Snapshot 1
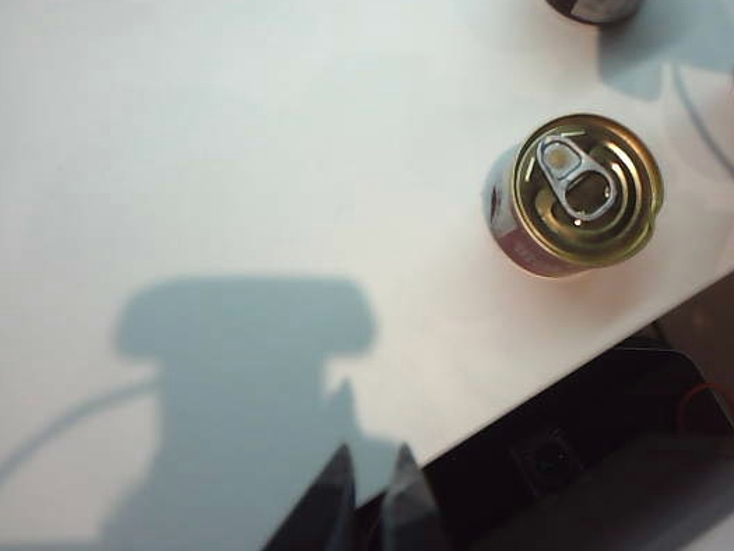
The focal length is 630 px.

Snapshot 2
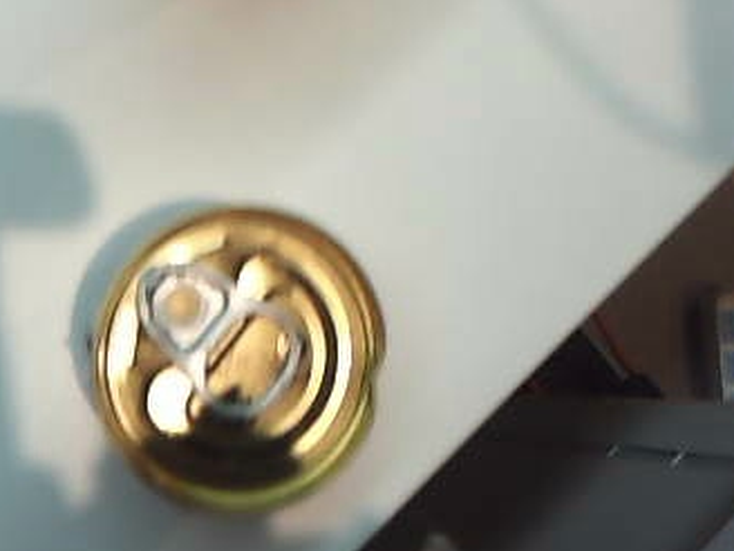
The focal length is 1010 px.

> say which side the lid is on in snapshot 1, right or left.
right
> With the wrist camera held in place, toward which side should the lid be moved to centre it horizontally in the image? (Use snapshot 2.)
right
